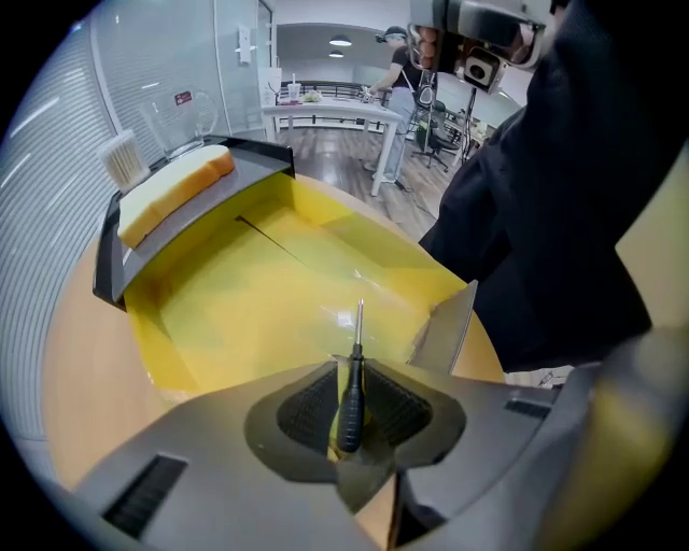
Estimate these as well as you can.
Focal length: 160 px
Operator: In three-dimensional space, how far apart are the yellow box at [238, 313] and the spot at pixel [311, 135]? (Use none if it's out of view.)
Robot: That's roughly 3044 mm.
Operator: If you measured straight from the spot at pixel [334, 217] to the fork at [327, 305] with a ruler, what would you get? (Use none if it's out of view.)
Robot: none
